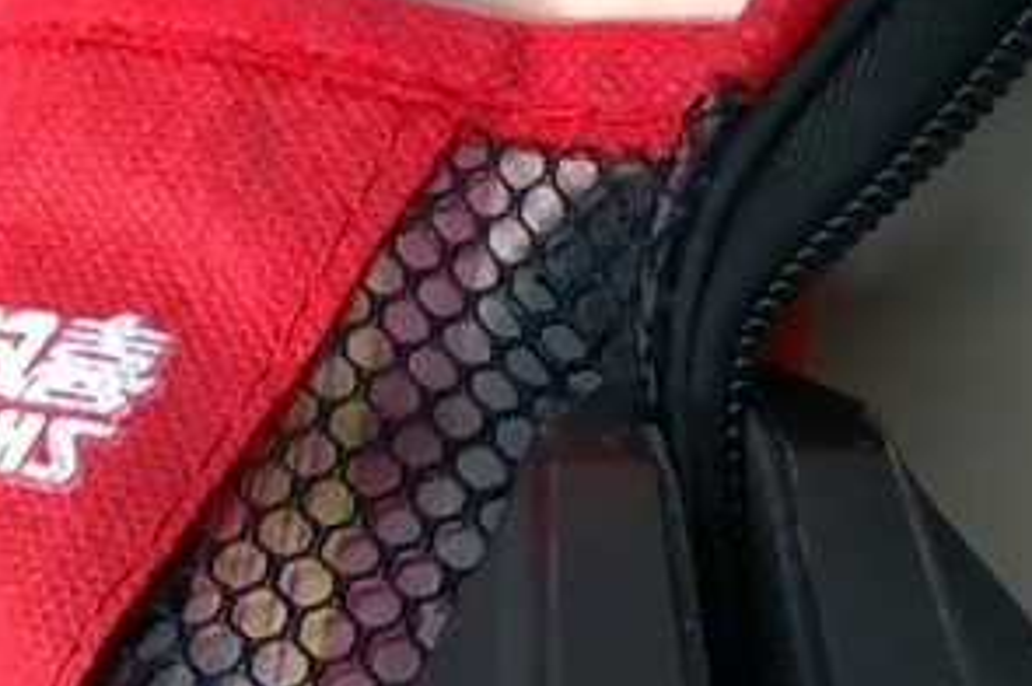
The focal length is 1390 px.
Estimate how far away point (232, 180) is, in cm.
10.9
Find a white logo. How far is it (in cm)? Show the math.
Location: (40, 386)
Edge pixels: (43, 485), (55, 317)
Span in the image = sqrt((55 - 43)**2 + (485 - 317)**2) = 168 px
Physical span ~ 1.4 cm
Depth = focal length * physical span / span in the image = 1390 * 1.4 / 168 = 11.6 cm
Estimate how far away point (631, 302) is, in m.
0.10
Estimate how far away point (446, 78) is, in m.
0.11
